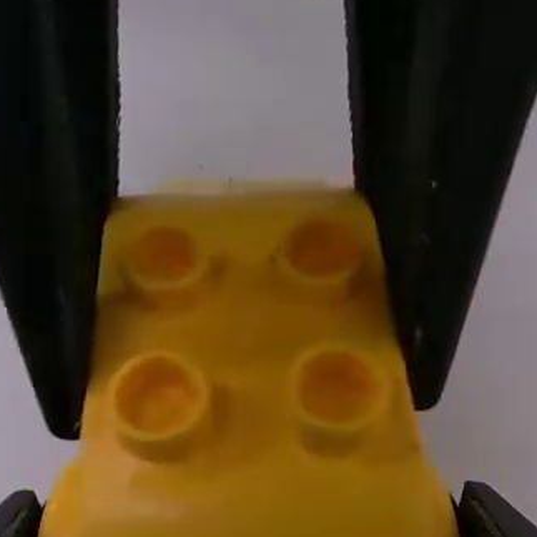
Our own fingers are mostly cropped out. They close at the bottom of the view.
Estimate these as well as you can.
What translation, sideways and vertical only, points the jaws at the orange-yellow studded block seen at (248, 522)? Roughly is fine.
0.00 meters to the left, 0.02 meters up
